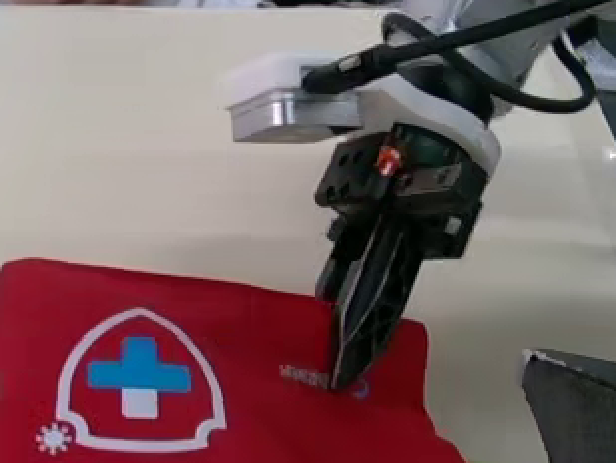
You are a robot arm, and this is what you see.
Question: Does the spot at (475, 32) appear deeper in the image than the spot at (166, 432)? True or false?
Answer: True

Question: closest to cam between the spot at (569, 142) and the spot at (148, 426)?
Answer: The spot at (148, 426)

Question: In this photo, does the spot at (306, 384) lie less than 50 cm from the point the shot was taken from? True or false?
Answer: True

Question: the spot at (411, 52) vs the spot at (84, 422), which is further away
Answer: The spot at (411, 52)

